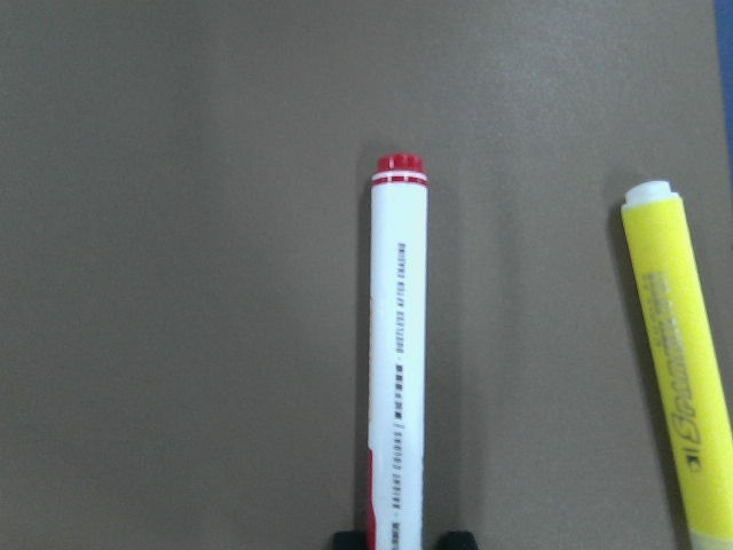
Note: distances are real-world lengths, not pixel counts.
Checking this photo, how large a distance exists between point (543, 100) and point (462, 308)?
0.067m

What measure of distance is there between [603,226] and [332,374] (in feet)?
0.297

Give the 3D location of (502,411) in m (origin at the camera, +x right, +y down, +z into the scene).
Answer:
(0.039, 0.039, 0.153)

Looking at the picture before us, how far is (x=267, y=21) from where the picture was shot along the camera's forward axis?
0.523 feet

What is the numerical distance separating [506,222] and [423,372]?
0.167ft

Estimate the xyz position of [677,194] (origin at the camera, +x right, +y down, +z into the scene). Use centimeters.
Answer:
(8.6, -2.3, 14.6)

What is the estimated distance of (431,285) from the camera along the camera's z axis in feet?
0.509

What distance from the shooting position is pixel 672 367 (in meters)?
0.145

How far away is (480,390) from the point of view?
0.153 meters

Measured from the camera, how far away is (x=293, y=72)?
15.8 centimetres

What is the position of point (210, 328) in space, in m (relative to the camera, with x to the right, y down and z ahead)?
(-0.045, 0.015, 0.152)

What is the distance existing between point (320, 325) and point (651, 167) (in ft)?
0.358

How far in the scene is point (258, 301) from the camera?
153mm

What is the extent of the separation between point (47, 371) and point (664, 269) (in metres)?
0.174

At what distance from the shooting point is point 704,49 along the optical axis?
16.2 centimetres

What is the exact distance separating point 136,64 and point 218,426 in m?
0.109

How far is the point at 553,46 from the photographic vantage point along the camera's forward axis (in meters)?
0.161

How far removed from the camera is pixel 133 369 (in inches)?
5.95
